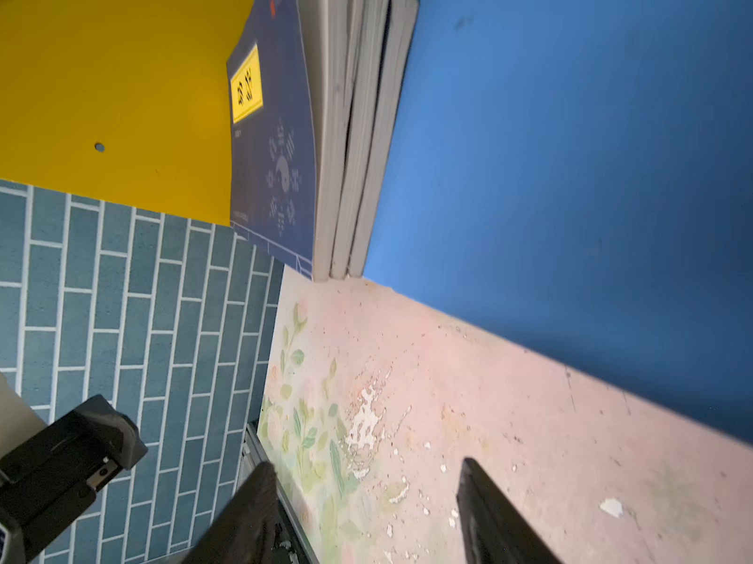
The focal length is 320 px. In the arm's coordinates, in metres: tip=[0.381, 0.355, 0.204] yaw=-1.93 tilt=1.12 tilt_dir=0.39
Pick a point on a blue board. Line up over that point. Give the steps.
Blue board: pixel (593, 202)
Going straight down, the gripper lands at: (599, 425)
Gap right in the image ≈ 0.057 m
Gap up in the image ≈ 0.072 m
Image right, in the arm's axes = (cos(yaw), sin(yaw)) = (cos(-1.93), sin(-1.93)) = (-0.352, -0.936)
Image up, in the arm's axes = (-sin(yaw), cos(yaw)) = (0.936, -0.352)
Move = gap right × image right + gap up × image up = 0.057 × (-0.352, -0.936) + 0.072 × (0.936, -0.352) = (0.047, -0.079) m
New position = tip + move = (0.381, 0.355) + (0.047, -0.079) = (0.428, 0.276) m
Length of the move = √(0.047² + (-0.079)²) = 0.092 m
Lined up before moving (within 0.02 m)? 0.092 ≥ 0.02, so no
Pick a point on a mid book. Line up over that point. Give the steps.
Mid book: pixel (317, 59)
Going straight down, the gripper lands at: (599, 425)
Gap right in the image ≈ -0.018 m
Gap up in the image ≈ 0.156 m
Image right, in the arm's axes = (cos(yaw), sin(yaw)) = (cos(-1.93), sin(-1.93)) = (-0.352, -0.936)
Image up, in the arm's axes = (-sin(yaw), cos(yaw)) = (0.936, -0.352)
Move = gap right × image right + gap up × image up = -0.018 × (-0.352, -0.936) + 0.156 × (0.936, -0.352) = (0.152, -0.038) m
New position = tip + move = (0.381, 0.355) + (0.152, -0.038) = (0.533, 0.317) m
Length of the move = √(0.152² + (-0.038)²) = 0.157 m
Lined up before moving (within 0.02 m)? 0.157 ≥ 0.02, so no
